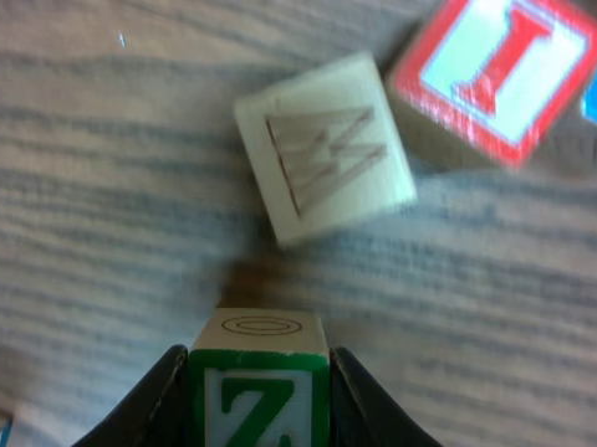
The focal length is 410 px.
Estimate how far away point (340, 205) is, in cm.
8.0
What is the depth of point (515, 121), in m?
0.075
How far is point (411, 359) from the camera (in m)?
0.111
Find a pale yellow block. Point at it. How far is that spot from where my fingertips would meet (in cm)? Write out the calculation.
Where the fingertips would meet: at (256, 370), depth ≈ 9.5 cm
Pale yellow block: at (317, 129), depth ≈ 7.8 cm
Ahead = object depth − fingertip depth = 7.8 − 9.5 = -1.7 cm
Right of the fingertips ≈ 1.2 cm
Down from the fingertips ≈ -5.3 cm
Distance = √(ahead² + right² + down²) = √((-1.7)² + 1.2² + (-5.3)²) = 5.7 cm
